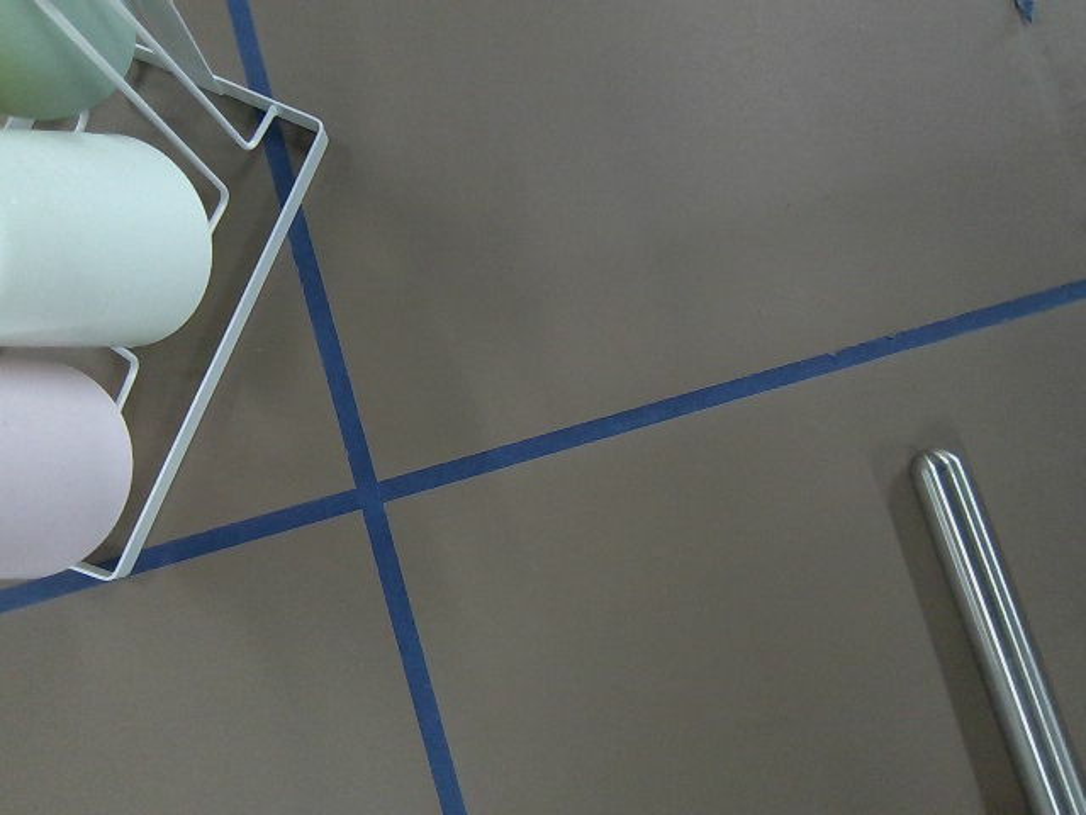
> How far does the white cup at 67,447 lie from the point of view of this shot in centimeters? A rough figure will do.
24 cm.
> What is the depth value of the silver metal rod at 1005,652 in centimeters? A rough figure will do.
36 cm.
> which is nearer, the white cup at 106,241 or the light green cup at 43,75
The white cup.
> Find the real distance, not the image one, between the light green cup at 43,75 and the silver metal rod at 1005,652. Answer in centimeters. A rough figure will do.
46 cm.
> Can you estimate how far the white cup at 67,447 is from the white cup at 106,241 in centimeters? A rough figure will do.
6 cm.
